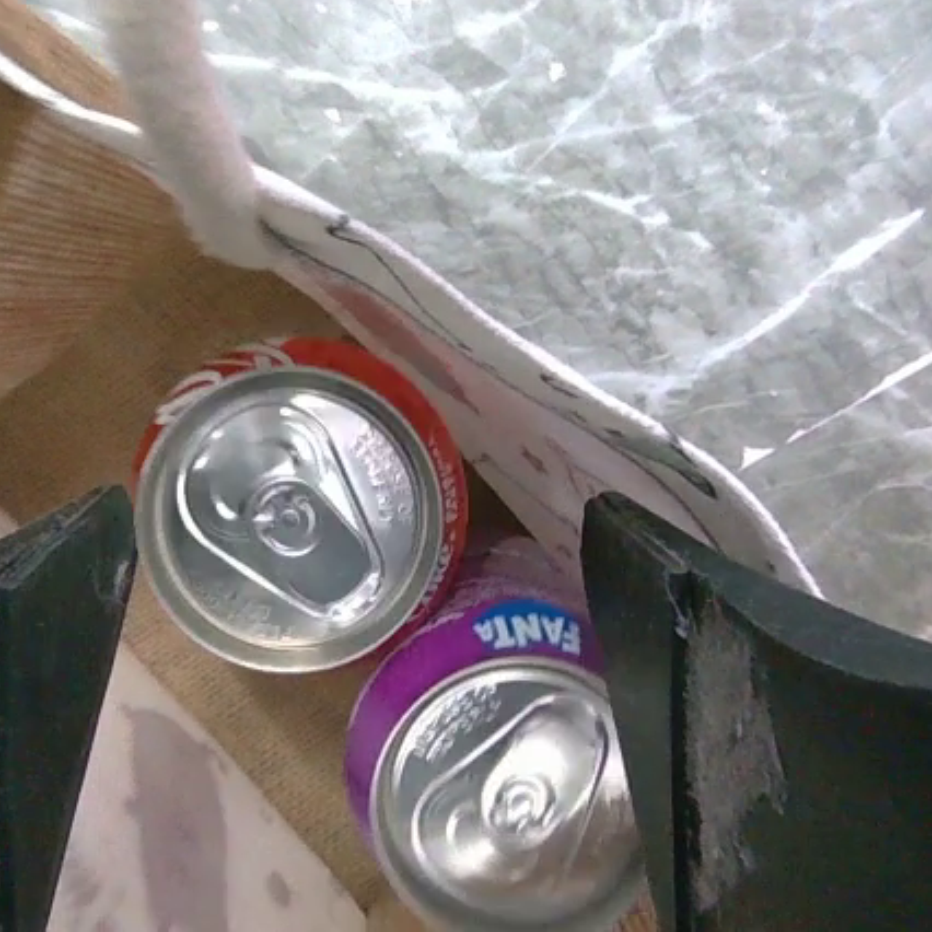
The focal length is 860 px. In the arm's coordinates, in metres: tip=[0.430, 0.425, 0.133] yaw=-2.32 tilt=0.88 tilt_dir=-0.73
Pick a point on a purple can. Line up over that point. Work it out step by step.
Purple can: at (486, 769)
Where the gripper would land: (375, 496)
Error right in the image: about 0.019 m
Error up in the image: about -0.049 m
Image right, in the arm's axes = (cos(yaw), sin(yaw)) = (cos(-2.32), sin(-2.32)) = (-0.681, -0.732)
Image up, in the arm's axes = (-sin(yaw), cos(yaw)) = (0.732, -0.681)
Move = error right * image right + error up * image up = 0.019 * (-0.681, -0.732) + (-0.049) * (0.732, -0.681) = (-0.049, 0.019) m
Goal = tip + move = (0.430, 0.425) + (-0.049, 0.019) = (0.381, 0.444) m
Length of the move = sqrt((-0.049)^2 + 0.019^2) = 0.053 m
Lined up already (within 0.02 m)? 0.053 >= 0.02, so no
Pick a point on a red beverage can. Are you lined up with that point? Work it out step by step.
Red beverage can: at (300, 484)
Where the gripper would land: (375, 496)
Error right in the image: about -0.013 m
Error up in the image: about 0.002 m
Image right, in the arm's axes = (cos(yaw), sin(yaw)) = (cos(-2.32), sin(-2.32)) = (-0.681, -0.732)
Image up, in the arm's axes = (-sin(yaw), cos(yaw)) = (0.732, -0.681)
Move = error right * image right + error up * image up = -0.013 * (-0.681, -0.732) + 0.002 * (0.732, -0.681) = (0.010, 0.008) m
Goal = tip + move = (0.430, 0.425) + (0.010, 0.008) = (0.440, 0.433) m
Length of the move = sqrt(0.010^2 + 0.008^2) = 0.013 m
Lined up (within 0.02 m)? 0.013 < 0.02, so yes
